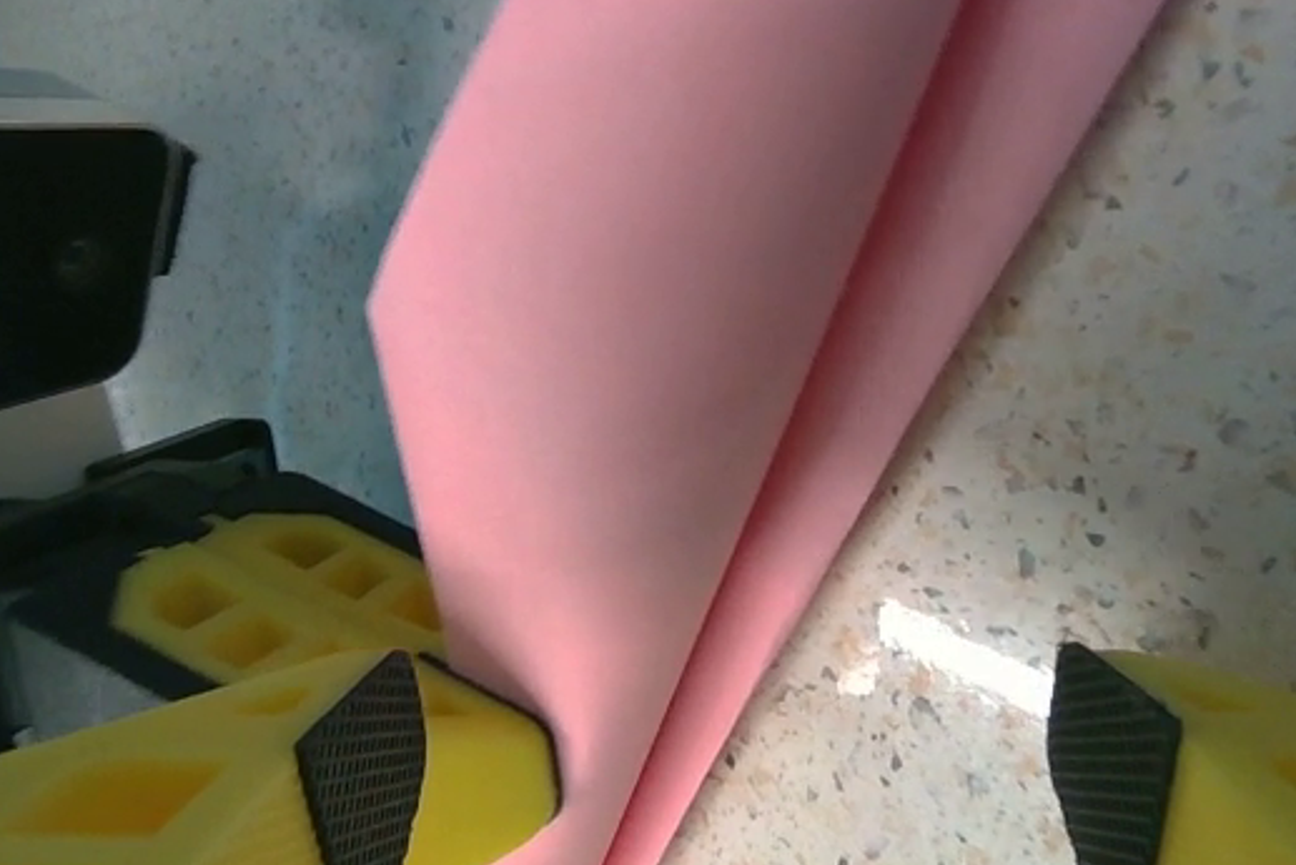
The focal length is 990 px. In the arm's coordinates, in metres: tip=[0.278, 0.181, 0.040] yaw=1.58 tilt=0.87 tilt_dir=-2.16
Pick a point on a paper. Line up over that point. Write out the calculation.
Paper: at (665, 161)
Spot straight below the gripper: (938, 620)
Error right in the image ≈ -0.008 m
Error up in the image ≈ 0.051 m
Image right, in the arm's axes = (cos(yaw), sin(yaw)) = (cos(1.58), sin(1.58)) = (-0.009, 1.000)
Image up, in the arm's axes = (-sin(yaw), cos(yaw)) = (-1.000, -0.009)
Move = error right · image right + error up · image up = -0.008 · (-0.009, 1.000) + 0.051 · (-1.000, -0.009) = (-0.051, -0.008) m
Target = tip + move = (0.278, 0.181) + (-0.051, -0.008) = (0.227, 0.173) m
Distance to move = √((-0.051)² + (-0.008)²) = 0.052 m
Lined up to begin with (within 0.02 m)? 0.052 ≥ 0.02, so no
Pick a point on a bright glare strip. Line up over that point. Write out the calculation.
Bright glare strip: at (911, 633)
Spot straight below the gripper: (938, 620)
Error right in the image ≈ -0.004 m
Error up in the image ≈ -0.003 m
Image right, in the arm's axes = (cos(yaw), sin(yaw)) = (cos(1.58), sin(1.58)) = (-0.009, 1.000)
Image up, in the arm's axes = (-sin(yaw), cos(yaw)) = (-1.000, -0.009)
Move = error right · image right + error up · image up = -0.004 · (-0.009, 1.000) + (-0.003) · (-1.000, -0.009) = (0.003, -0.004) m
Target = tip + move = (0.278, 0.181) + (0.003, -0.004) = (0.281, 0.177) m
Distance to move = √(0.003² + (-0.004)²) = 0.005 m
Lined up to begin with (within 0.02 m)? 0.005 < 0.02, so yes
